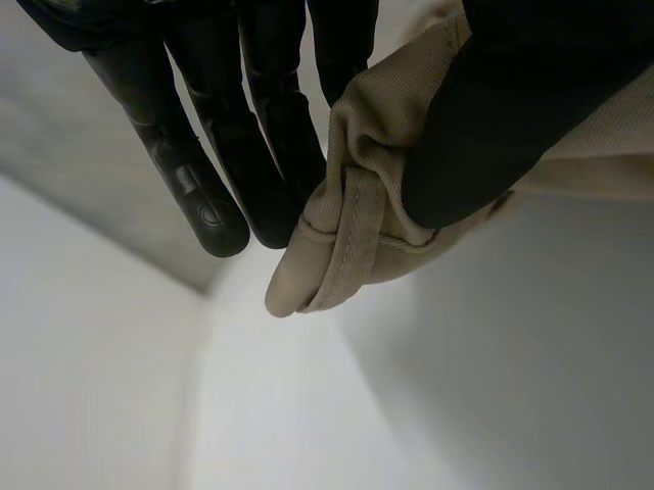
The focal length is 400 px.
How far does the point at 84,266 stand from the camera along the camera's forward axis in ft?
1.700

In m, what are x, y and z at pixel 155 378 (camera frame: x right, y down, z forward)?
(-0.202, 0.153, 0.468)

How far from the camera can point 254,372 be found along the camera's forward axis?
0.351 metres

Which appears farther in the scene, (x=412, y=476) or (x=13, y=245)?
(x=13, y=245)

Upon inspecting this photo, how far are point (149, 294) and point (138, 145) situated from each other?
0.210 m

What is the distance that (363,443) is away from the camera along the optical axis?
24.1 cm

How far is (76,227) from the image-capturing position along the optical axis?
56.5cm

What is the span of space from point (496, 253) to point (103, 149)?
52.8 centimetres

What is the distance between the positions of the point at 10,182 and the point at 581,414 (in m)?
0.668

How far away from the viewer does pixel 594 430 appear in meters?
0.177

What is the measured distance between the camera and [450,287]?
265mm

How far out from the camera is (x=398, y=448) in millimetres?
226

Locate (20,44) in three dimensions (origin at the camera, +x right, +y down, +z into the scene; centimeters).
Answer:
(-37.5, -24.9, 48.6)

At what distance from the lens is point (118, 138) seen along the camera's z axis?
54.9 centimetres

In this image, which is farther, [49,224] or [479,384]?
[49,224]

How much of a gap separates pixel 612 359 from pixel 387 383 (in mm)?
122

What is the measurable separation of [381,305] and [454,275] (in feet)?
0.186

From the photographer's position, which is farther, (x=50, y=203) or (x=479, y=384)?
(x=50, y=203)

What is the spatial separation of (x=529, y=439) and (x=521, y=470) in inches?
0.56

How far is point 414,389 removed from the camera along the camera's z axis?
24.0 centimetres

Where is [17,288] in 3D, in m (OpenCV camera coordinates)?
(-0.320, 0.041, 0.410)
